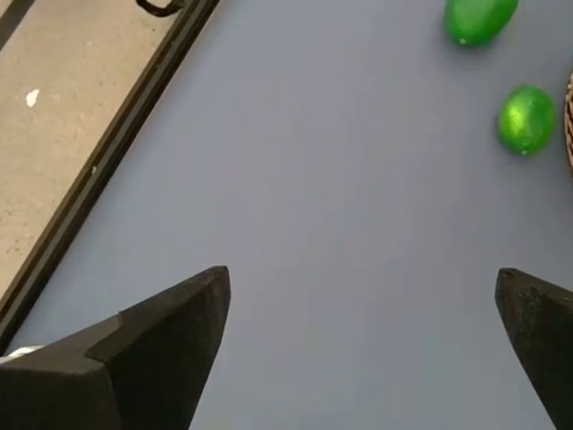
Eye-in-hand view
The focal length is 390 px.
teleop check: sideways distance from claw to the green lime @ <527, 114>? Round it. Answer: 7 inches right
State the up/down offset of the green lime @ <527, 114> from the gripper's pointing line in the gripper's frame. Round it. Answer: 1 inch up
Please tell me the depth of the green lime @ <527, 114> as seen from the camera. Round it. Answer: approx. 14 inches
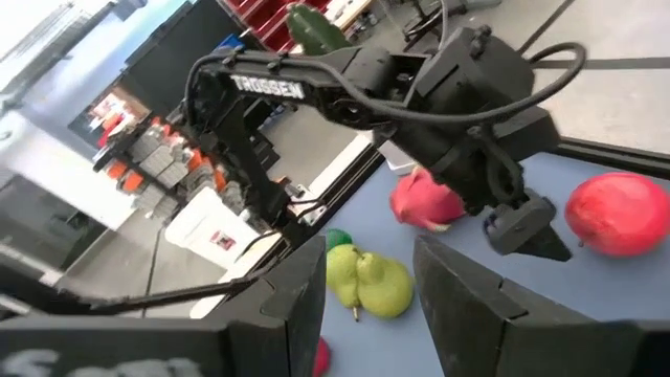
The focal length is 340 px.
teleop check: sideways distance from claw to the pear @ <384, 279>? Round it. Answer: 2 inches right
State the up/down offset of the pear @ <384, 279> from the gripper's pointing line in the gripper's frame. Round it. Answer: 8 inches down
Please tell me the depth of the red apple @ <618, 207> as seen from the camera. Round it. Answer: approx. 12 inches
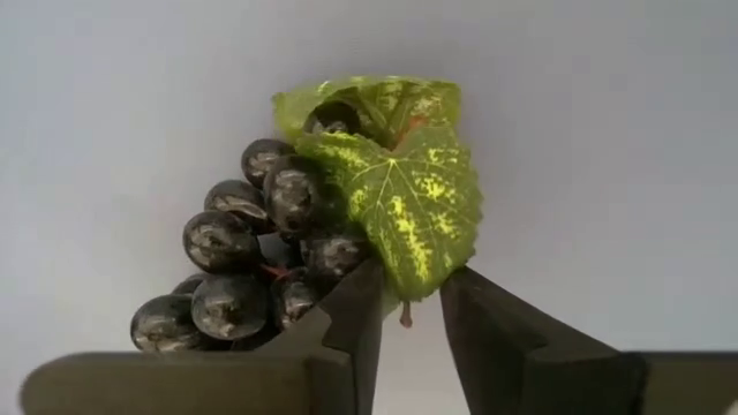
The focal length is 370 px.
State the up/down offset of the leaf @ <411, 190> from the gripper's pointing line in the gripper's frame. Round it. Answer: 1 inch up
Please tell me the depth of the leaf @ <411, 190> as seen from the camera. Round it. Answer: approx. 4 inches
